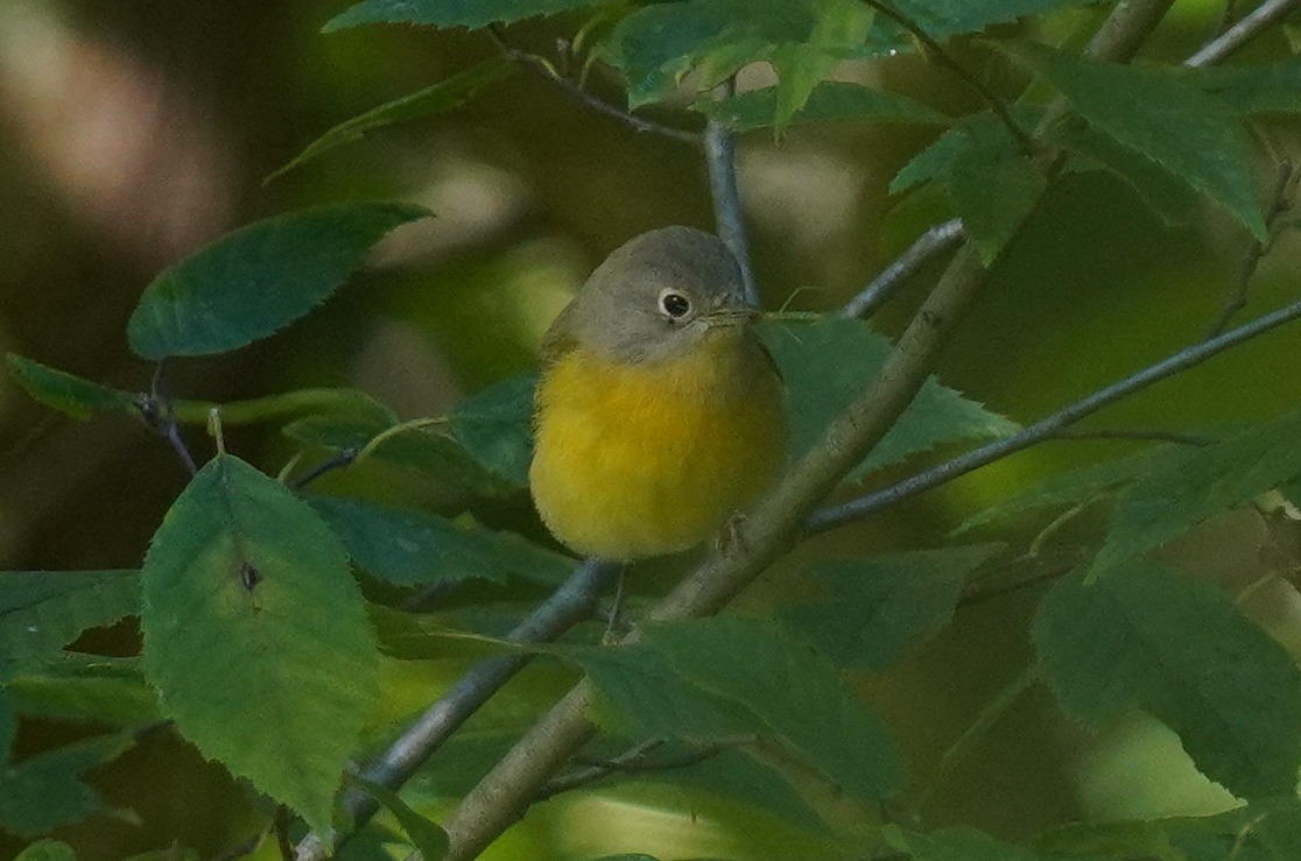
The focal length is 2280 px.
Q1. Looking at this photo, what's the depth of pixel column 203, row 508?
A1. 0.462 m.

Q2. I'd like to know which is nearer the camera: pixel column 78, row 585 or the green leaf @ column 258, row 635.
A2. The green leaf @ column 258, row 635.

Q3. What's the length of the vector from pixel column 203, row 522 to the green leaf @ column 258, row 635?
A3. 0.029 m.

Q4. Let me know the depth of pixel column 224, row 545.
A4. 0.456 m.

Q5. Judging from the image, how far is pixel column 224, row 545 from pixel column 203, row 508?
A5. 0.011 m.

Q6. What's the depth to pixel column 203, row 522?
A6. 0.460 m.

